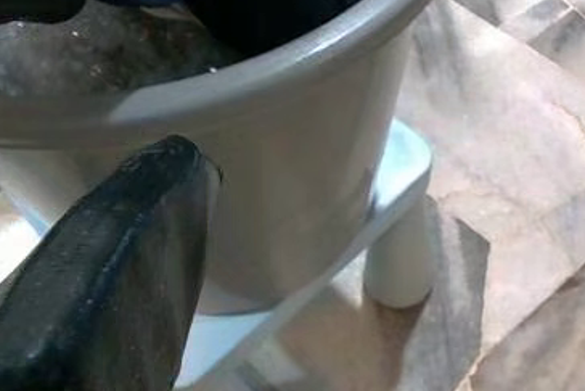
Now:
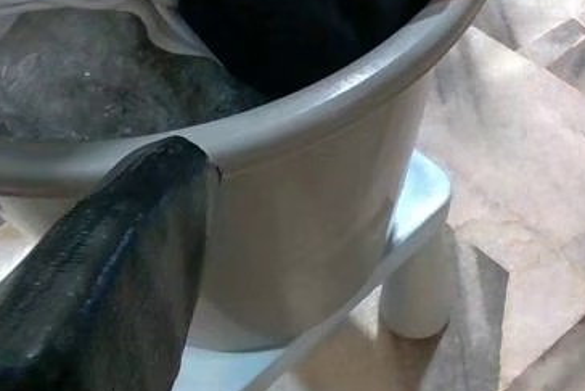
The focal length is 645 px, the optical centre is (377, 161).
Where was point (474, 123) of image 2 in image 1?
[457, 97]
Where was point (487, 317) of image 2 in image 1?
[469, 286]
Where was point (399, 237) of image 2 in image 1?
[381, 204]
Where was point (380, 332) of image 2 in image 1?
[363, 300]
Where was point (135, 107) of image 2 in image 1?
[122, 66]
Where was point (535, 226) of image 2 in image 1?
[516, 197]
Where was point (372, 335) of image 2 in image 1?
[356, 303]
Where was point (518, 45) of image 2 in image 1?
[500, 21]
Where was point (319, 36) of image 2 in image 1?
out of view
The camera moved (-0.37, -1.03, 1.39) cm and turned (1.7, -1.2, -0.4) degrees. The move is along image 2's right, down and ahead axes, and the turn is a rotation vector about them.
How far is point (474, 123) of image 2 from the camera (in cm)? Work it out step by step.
Match in image 1: (457, 97)
Lens distortion: small
With the camera's turn undone = (457, 97) rotated by (-1.7, 1.2, 0.4) degrees = (471, 117)
Shift in y = 117 − 123 = -6 px, too small to triangulate
Depth ≈ 96.8 cm
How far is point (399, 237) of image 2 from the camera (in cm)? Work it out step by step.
Match in image 1: (381, 204)
Lens distortion: small
With the camera's turn undone = (381, 204) rotated by (-1.7, 1.2, 0.4) degrees = (394, 223)
Shift in y = 223 − 237 = -14 px
Pixels from centre = 223 − 161 = 62 px
Depth = (focal length × move down − pixels from centre × move ahead) / shift = (645 × (-1.03) − 62 × 1.39) / (-14) = (-664.35 − 86.18) / (-14) = -750.53 / (-14) = 53.6 cm
